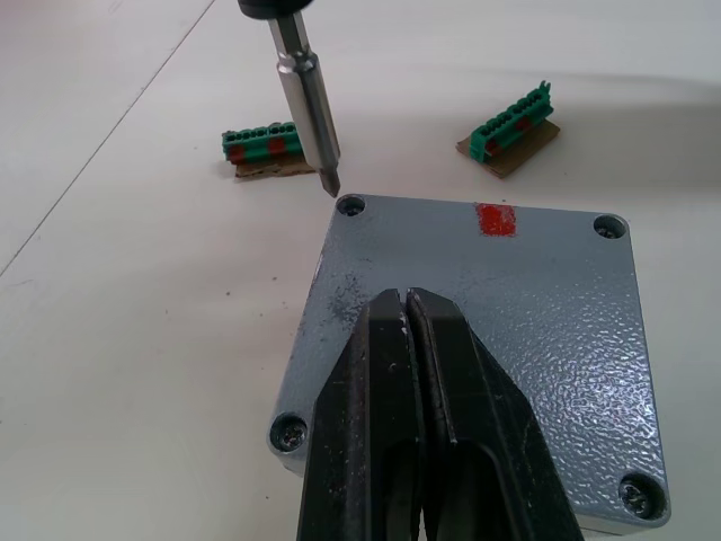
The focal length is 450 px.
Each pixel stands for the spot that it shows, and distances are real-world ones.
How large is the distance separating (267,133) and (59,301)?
12.1 cm

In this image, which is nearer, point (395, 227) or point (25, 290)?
point (395, 227)

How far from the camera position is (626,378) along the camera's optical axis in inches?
3.62

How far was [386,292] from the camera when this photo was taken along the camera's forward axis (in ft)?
0.335

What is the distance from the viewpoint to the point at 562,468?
0.270ft

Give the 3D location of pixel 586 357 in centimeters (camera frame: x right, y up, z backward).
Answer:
(4.9, -1.9, -9.6)

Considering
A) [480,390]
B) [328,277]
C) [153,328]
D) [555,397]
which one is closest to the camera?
[480,390]

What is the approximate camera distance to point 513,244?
0.379 feet

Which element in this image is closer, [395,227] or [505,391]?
[505,391]

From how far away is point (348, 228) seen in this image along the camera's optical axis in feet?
0.407

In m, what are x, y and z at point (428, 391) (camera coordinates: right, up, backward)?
(0.010, -0.019, -0.069)

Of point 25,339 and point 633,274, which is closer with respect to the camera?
point 633,274

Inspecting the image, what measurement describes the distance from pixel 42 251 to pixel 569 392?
235 mm

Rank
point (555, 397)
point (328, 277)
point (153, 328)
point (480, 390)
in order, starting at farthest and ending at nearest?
point (153, 328), point (328, 277), point (555, 397), point (480, 390)

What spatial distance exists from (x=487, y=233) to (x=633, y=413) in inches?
2.10

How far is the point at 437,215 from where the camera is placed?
0.124 meters

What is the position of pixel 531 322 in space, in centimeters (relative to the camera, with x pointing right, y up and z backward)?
(3.9, -1.3, -10.2)

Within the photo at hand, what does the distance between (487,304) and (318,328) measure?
41mm

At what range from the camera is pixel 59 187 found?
0.238 metres

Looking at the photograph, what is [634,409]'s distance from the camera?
0.088 m

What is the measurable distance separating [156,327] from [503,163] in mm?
172

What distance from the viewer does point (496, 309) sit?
10.5 centimetres

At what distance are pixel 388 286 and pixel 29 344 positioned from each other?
167mm
